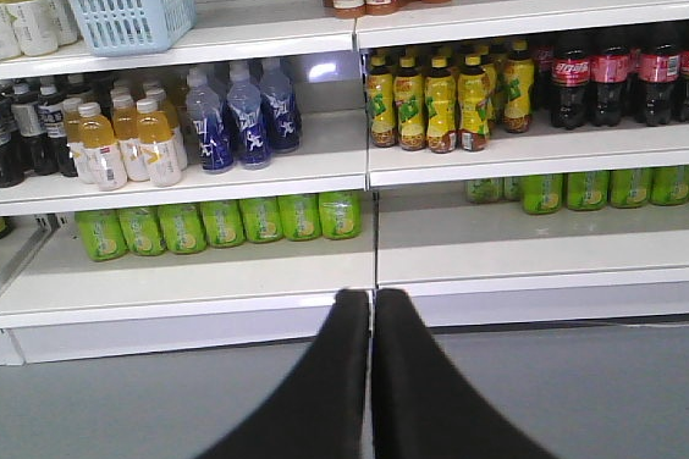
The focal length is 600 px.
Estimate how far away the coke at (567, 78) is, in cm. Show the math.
True size ≈ 7.6 cm
Opposite edges: (551, 78), (587, 80)
Size in the image = √((587 - 551)² + (80 - 78)²) = 36 px
Distance from the camera = focal length · true size / size in the image = 600 · 7.6 / 36 = 126.7 cm
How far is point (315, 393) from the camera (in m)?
0.079
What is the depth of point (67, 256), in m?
1.561
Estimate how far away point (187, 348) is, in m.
1.434
